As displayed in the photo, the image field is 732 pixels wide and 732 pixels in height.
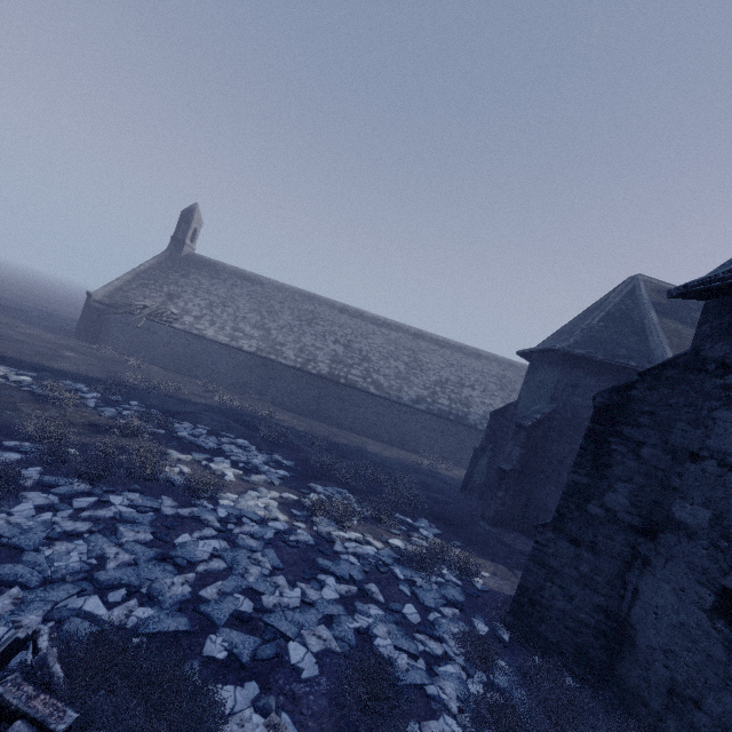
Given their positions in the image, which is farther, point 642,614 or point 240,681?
point 642,614

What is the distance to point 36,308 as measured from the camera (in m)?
34.1

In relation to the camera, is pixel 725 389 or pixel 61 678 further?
pixel 725 389

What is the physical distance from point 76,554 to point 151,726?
3119 mm

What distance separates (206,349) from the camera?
25.0 m

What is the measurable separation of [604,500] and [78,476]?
33.4 feet

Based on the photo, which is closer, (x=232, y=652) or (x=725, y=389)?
(x=232, y=652)

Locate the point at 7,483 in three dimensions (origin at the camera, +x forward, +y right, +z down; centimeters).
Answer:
(653, -640, 209)

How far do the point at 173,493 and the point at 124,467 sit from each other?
4.30 feet

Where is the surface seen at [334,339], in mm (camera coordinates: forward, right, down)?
(28078, -2413, -2062)

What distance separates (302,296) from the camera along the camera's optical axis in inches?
1226

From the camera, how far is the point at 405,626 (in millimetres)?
6410

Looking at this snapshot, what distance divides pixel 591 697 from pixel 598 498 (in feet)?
10.6

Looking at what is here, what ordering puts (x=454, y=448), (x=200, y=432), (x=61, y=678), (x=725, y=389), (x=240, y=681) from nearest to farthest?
(x=61, y=678) < (x=240, y=681) < (x=725, y=389) < (x=200, y=432) < (x=454, y=448)

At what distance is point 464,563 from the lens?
30.7 ft

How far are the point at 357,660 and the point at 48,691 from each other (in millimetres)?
3389

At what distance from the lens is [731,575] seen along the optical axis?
488 cm

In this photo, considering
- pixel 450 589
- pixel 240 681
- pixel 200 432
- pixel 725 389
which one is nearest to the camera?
pixel 240 681

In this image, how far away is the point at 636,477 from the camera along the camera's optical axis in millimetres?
6488

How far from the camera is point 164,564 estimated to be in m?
5.80

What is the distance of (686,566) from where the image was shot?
5.47 meters

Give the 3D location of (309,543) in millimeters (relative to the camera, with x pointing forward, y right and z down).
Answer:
(8023, -1241, 3899)

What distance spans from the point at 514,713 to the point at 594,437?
14.9 feet
